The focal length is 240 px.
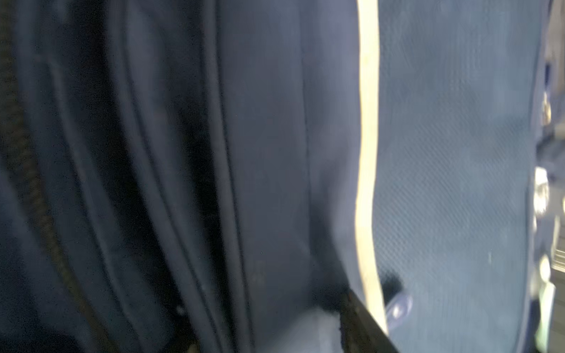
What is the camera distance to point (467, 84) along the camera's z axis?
101 mm

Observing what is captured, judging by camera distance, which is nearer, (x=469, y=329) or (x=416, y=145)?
(x=416, y=145)

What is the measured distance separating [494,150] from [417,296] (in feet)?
0.250

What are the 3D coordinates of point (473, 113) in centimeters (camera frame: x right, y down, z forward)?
(8.4, -2.6, 10.5)

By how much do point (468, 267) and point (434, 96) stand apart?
0.090m

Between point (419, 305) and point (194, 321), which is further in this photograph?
point (419, 305)

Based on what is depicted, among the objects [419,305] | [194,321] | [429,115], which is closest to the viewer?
[194,321]

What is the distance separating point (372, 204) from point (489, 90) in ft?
0.239

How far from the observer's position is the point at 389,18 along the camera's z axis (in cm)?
7.9

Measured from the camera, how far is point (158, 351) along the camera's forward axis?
0.247ft

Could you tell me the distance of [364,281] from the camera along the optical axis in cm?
10.6

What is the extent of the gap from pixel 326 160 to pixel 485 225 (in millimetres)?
101

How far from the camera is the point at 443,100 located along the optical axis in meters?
0.097

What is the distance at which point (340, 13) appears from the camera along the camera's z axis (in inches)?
2.75

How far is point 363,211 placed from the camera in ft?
0.326

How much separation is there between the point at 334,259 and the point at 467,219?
0.075 meters

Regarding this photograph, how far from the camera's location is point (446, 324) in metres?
0.133

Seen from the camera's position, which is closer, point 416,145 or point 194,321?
point 194,321

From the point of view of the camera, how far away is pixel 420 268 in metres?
0.118

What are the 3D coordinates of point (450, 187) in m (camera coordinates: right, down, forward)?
(0.075, 0.004, 0.108)

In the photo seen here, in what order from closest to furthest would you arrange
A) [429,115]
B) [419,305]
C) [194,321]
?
[194,321] → [429,115] → [419,305]

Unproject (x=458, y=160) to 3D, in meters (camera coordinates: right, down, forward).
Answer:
(0.078, -0.007, 0.106)

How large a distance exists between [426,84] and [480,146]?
0.149 ft
